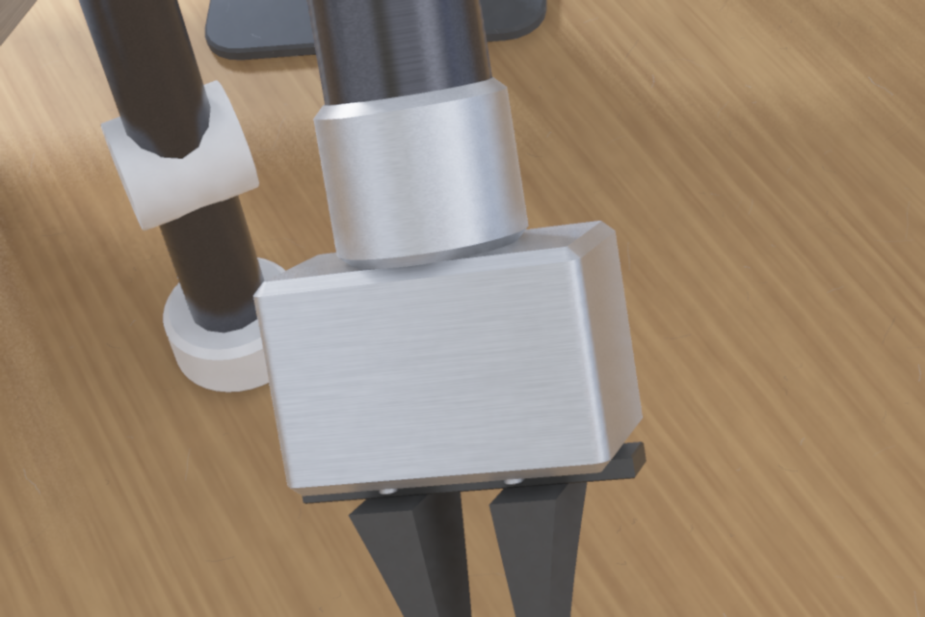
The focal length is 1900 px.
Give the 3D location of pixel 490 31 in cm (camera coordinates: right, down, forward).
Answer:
(1.8, -17.2, 118.3)

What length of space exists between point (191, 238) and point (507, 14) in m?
0.32

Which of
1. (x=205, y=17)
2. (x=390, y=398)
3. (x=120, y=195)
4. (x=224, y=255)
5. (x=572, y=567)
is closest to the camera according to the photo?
(x=390, y=398)

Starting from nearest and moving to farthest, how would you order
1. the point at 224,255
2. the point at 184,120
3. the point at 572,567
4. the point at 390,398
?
the point at 390,398
the point at 572,567
the point at 184,120
the point at 224,255

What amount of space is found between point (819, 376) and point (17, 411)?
43.2cm

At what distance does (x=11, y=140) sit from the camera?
1187 millimetres

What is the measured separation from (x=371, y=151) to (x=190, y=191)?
0.47 m

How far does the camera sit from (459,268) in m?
0.47

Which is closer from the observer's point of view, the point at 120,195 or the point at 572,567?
the point at 572,567

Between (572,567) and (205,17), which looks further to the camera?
(205,17)

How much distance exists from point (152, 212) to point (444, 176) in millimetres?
479

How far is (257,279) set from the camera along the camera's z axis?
1.00 meters

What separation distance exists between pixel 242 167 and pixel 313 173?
0.21 m

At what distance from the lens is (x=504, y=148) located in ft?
1.57

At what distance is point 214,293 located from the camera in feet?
3.24

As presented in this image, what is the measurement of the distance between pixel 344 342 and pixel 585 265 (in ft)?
0.21

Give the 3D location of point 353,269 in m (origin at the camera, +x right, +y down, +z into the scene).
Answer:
(-0.028, -0.010, 0.485)

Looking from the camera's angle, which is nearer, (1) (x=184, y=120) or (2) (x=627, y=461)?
(2) (x=627, y=461)

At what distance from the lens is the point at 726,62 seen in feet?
3.78

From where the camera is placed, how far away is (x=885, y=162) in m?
1.08

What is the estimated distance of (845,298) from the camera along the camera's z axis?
40.10 inches

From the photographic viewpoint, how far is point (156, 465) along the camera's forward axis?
1.00 metres

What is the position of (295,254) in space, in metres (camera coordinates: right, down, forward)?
(-0.096, -0.031, 1.091)
